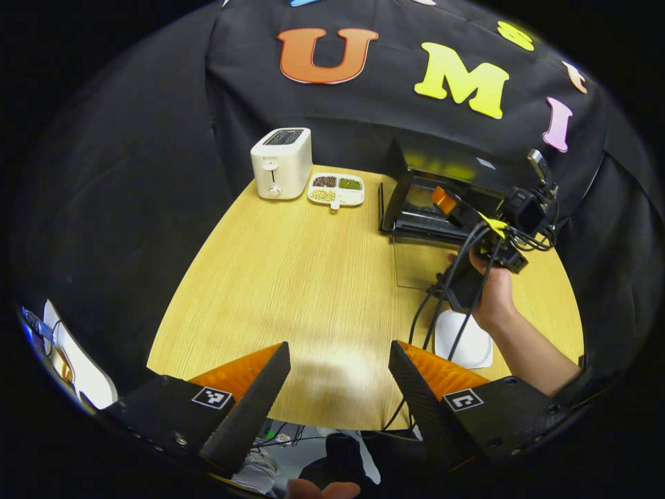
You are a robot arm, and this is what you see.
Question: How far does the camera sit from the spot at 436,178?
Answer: I'd say 359mm.

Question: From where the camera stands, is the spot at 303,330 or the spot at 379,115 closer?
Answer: It's the spot at 303,330.

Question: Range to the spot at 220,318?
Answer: About 328mm.

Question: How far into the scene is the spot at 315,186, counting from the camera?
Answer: Roughly 586mm.

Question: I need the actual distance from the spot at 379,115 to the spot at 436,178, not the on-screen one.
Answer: 423mm

